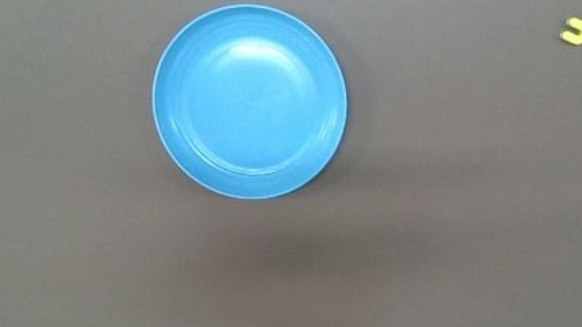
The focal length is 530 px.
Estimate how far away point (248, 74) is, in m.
0.543
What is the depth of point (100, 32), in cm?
54.2
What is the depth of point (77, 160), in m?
0.572
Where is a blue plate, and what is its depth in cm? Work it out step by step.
Location: (247, 86)
Edges: (250, 4), (250, 198)
Span in the image = 198 - 4 = 194 px
Real span: about 19.6 cm
Distance from the camera = focal length * real span / span in the image = 530 * 19.6 / 194 = 53.5 cm
